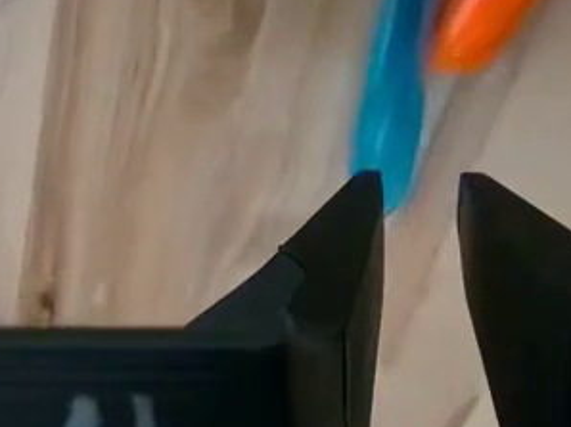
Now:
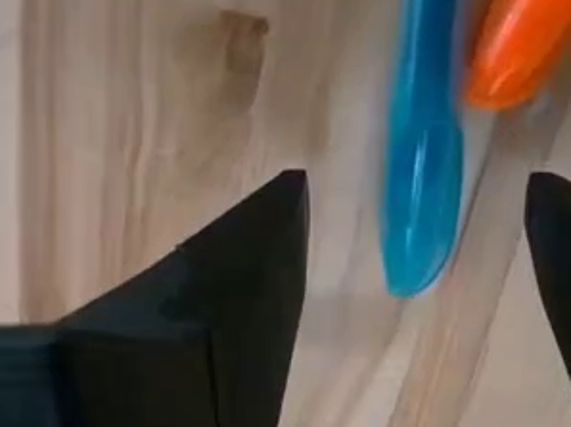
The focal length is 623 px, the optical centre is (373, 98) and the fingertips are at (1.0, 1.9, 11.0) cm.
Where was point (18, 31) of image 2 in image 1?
out of view
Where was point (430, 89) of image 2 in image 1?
[401, 52]
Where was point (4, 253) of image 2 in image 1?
[23, 159]
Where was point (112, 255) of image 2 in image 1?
[115, 171]
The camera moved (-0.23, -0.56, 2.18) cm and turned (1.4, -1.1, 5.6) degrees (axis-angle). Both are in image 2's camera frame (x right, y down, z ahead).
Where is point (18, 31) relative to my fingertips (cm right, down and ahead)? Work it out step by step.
In image 1: out of view, so can't triangulate
Depth ≈ 11.3 cm
Right of the camera = (x − centre x) × depth ÷ focal length = (18 − 373) × 11.3 ÷ 623 = -6.4 cm
Down from the camera = (y − centre y) × depth ÷ focal length = (31 − 98) × 11.3 ÷ 623 = -1.2 cm
Offset = (right, down, depth) − fingertips = (-6.4, -1.2, 11.3) − (1.0, 1.9, 11.0) = (-7.4, -3.1, 0.3) cm
Would the fingertips close on that exact spot? no
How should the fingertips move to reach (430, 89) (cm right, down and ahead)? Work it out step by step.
In image 1: (401, 52)
Lens distortion: small
With the camera's turn undone = (401, 52) rotated by (-1.4, 1.1, -5.6) degrees = (409, 64)
Parallax in y = 64 − 89 = -25 px
Pixels from centre = 64 − 98 = -34 px
Depth = (focal length × move down − pixels from centre × move ahead) ÷ parallax = (623 × (-0.56) − (-34) × 2.18) ÷ (-25) = (-348.88 − (-74.12)) ÷ (-25) = -274.76 ÷ (-25) = 11.0 cm
Right of the camera = (x − centre x) × depth ÷ focal length = (430 − 373) × 11.0 ÷ 623 = 1.0 cm
Down from the camera = (y − centre y) × depth ÷ focal length = (89 − 98) × 11.0 ÷ 623 = -0.2 cm
Offset = (right, down, depth) − fingertips = (1.0, -0.2, 11.0) − (1.0, 1.9, 11.0) = (0.0, -2.1, 0.0) cm
Would the fingertips close on that exact spot? no
